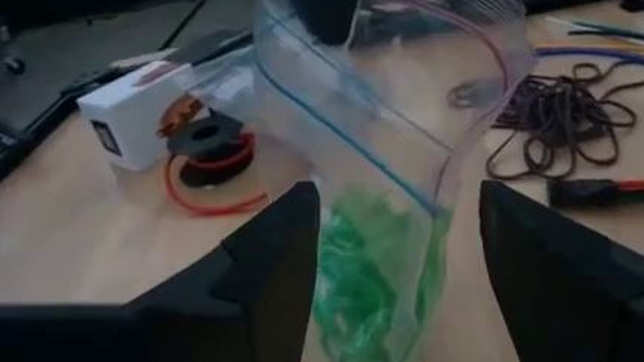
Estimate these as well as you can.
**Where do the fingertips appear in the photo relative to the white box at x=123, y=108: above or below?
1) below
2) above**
1

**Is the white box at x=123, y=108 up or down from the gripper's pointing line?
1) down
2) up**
1

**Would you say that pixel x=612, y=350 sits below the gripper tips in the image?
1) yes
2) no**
1

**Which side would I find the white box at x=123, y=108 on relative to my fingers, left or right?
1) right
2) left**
2

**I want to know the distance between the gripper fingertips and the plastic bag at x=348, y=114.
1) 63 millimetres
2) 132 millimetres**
1

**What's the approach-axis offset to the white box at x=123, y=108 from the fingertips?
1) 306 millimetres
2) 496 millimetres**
1

